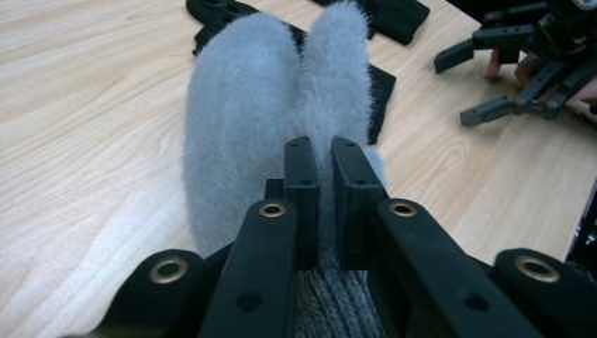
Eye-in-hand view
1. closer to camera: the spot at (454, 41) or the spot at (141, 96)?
the spot at (141, 96)
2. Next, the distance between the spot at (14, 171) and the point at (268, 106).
roughly 178 millimetres
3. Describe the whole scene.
A pair of black gripper jaws reaches down over a fuzzy grey item with a ribbed end on a light wood-grain surface. Some black fabric items lie behind it, and another black gripper with part of a hand is visible at the upper right.
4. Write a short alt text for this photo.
Black gripper jaws close on a fuzzy grey knitted item lying on a wooden table.
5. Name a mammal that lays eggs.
The platypus is a mammal that lays eggs.
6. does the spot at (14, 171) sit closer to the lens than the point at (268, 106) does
nope
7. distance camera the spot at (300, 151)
roughly 109 millimetres
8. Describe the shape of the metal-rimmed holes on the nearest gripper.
Round, like small rings
